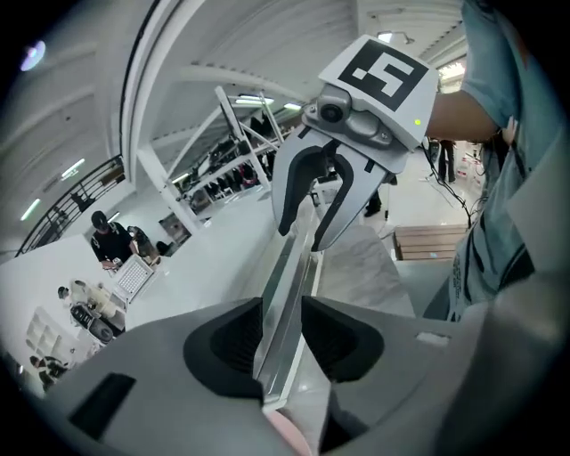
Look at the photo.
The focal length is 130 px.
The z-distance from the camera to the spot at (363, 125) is 8.2 cm.
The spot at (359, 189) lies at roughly 10.1 cm from the camera.
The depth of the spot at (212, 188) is 236.5 cm.
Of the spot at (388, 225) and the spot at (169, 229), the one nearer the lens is the spot at (388, 225).
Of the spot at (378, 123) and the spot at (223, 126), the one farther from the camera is the spot at (223, 126).
